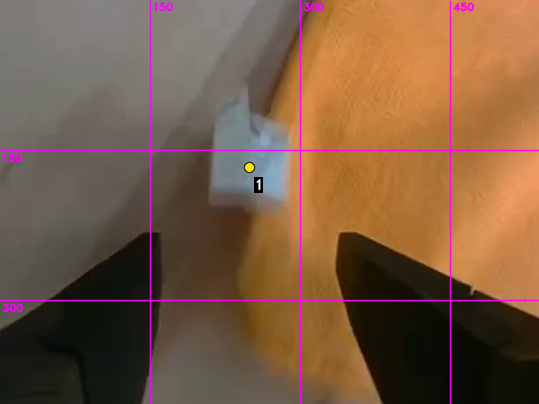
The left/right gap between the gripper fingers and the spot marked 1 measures 3 mm to the left.
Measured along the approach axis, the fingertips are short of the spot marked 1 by 5 mm.
